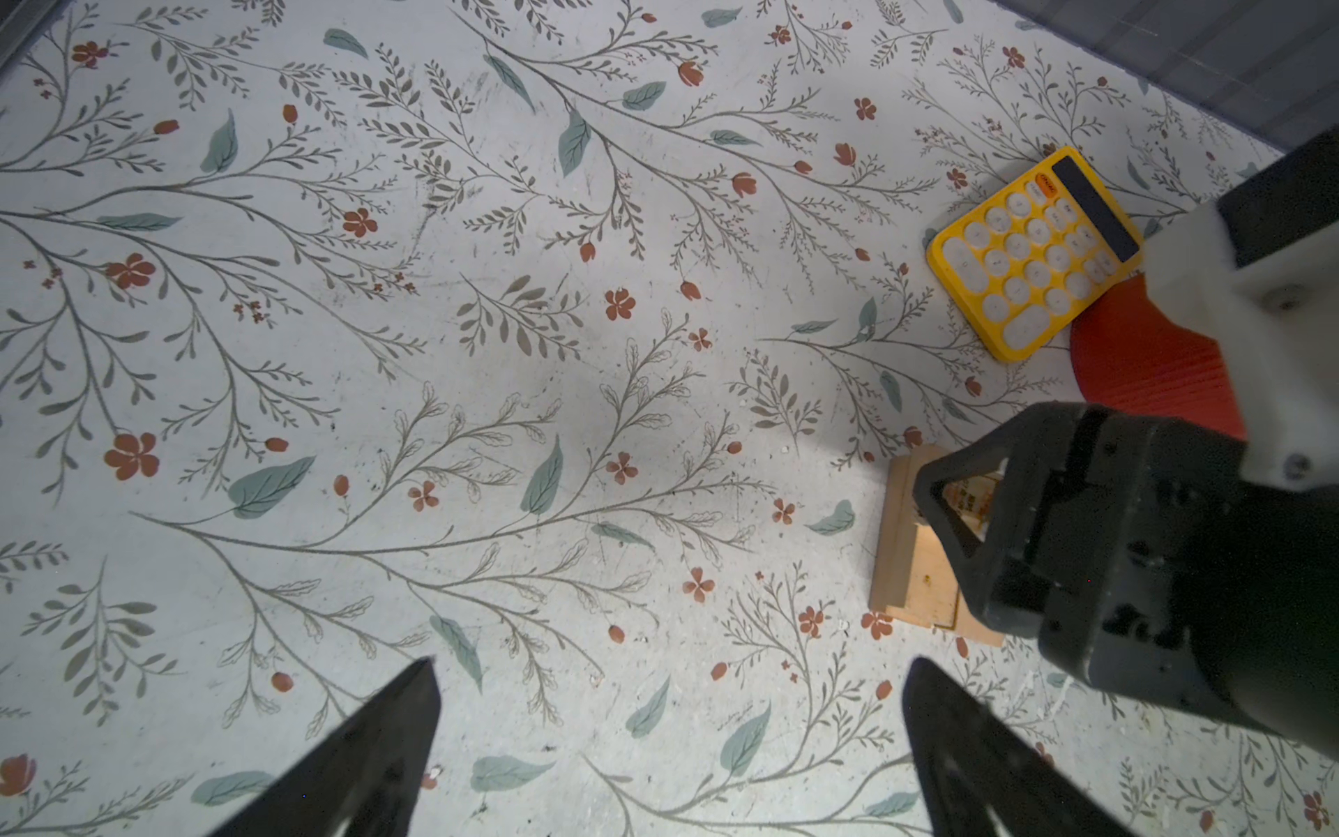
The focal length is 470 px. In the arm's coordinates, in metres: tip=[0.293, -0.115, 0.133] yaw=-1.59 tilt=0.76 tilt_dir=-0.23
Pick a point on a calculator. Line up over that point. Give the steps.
Calculator: at (1036, 253)
Where the gripper would land: (611, 618)
Error right in the picture ~ 0.257 m
Error up in the picture ~ 0.193 m
Picture right, in the arm's axes = (cos(yaw), sin(yaw)) = (cos(-1.59), sin(-1.59)) = (-0.019, -1.000)
Picture up, in the arm's axes = (-sin(yaw), cos(yaw)) = (1.000, -0.019)
Move = error right * picture right + error up * picture up = 0.257 * (-0.019, -1.000) + 0.193 * (1.000, -0.019) = (0.188, -0.261) m
New position = tip + move = (0.293, -0.115) + (0.188, -0.261) = (0.481, -0.376) m
Distance to move = sqrt(0.188**2 + (-0.261)**2) = 0.322 m
Already lined up (within 0.02 m)? 0.322 >= 0.02, so no
